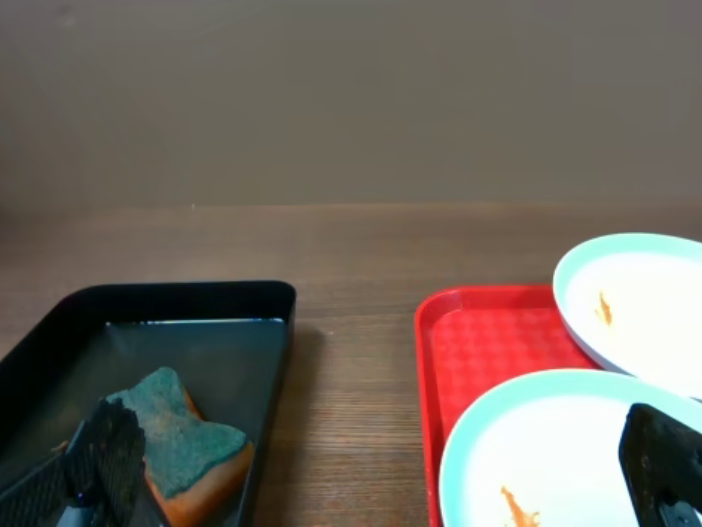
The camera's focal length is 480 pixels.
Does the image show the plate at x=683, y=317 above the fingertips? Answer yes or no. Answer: Yes.
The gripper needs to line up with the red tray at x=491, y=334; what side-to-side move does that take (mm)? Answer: Around 87 mm right.
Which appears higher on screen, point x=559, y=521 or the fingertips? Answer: In the 2D image, the fingertips appear higher than point x=559, y=521.
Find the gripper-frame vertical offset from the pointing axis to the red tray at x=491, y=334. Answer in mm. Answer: The gripper should go 147 mm down.
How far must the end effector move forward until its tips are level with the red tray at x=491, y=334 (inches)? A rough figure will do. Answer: 10 in from the fingertips.
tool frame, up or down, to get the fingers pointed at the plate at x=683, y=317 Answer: Move down.
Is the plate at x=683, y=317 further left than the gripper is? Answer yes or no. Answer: No
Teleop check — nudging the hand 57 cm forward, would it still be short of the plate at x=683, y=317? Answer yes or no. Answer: No
